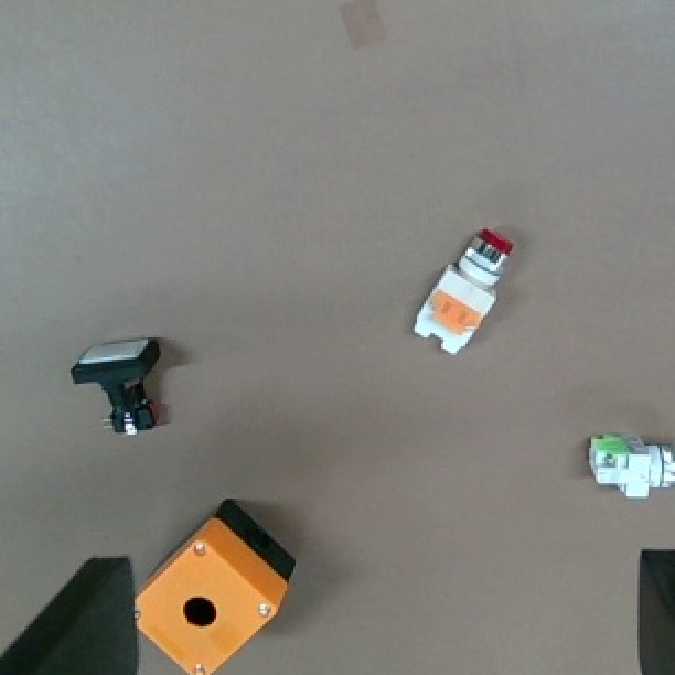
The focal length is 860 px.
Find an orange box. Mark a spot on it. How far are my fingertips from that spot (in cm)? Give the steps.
Where the fingertips would meet: pixel (392, 573), depth ≈ 16.4 cm
Orange box: pixel (210, 596), depth ≈ 55.7 cm
Ahead = object depth - fingertip depth = 55.7 - 16.4 = 39.3 cm
Right of the fingertips ≈ -14.4 cm
Down from the fingertips ≈ 16.5 cm
Distance = √(ahead² + right² + down²) = √(39.3² + (-14.4)² + 16.5²) = 45.0 cm
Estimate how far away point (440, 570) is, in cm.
61.9
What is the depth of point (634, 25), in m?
0.556
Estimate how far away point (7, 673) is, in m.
0.115
